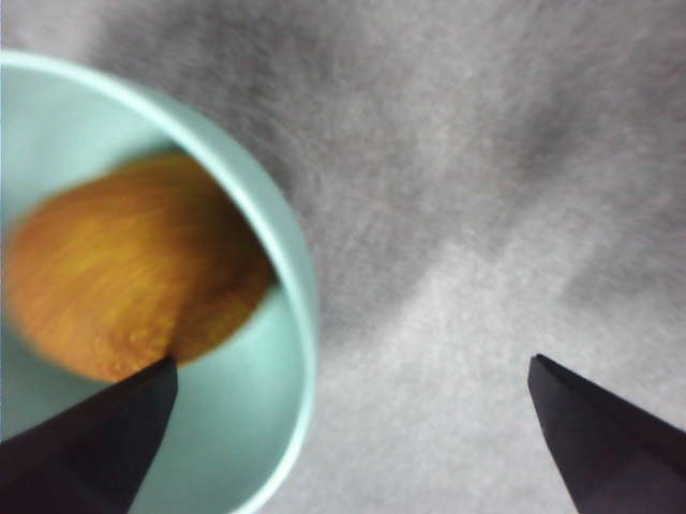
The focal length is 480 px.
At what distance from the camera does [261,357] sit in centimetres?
14.6

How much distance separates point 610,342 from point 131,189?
0.138 m

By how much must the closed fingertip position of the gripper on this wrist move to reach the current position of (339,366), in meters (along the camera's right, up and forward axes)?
(-0.005, -0.008, 0.040)

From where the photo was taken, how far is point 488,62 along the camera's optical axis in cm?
12.3

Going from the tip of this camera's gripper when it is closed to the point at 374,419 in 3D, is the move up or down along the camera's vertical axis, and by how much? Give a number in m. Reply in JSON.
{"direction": "down", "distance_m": 0.027}

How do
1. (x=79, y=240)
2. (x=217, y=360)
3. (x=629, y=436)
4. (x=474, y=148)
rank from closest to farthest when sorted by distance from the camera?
(x=629, y=436) → (x=79, y=240) → (x=474, y=148) → (x=217, y=360)

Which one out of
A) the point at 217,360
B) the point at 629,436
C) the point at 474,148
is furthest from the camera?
the point at 217,360

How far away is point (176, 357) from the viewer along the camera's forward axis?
0.121 m

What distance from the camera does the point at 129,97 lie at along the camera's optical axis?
0.082 meters

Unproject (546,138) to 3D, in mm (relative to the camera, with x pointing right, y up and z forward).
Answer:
(51, 31, 127)

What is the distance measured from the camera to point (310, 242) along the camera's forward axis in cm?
14.9

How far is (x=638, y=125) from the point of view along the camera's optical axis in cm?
12.2

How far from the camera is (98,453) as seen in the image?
0.300ft

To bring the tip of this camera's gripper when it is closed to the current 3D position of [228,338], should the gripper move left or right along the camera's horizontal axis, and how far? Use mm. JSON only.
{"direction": "left", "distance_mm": 34}

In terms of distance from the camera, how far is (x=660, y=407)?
0.485 ft

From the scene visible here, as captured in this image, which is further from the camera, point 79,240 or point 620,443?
point 79,240

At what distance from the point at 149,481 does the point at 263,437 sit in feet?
0.121

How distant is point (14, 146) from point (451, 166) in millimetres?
111

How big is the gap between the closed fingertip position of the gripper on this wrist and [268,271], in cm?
3.6

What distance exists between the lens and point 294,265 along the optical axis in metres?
0.093

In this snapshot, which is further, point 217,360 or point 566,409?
point 217,360

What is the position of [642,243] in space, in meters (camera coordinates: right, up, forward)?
(0.079, 0.003, 0.132)

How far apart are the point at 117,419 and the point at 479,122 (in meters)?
0.110

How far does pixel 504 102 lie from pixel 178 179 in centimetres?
8.5

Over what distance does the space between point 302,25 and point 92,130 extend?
60 millimetres

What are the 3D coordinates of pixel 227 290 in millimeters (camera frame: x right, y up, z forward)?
(-31, -9, 120)
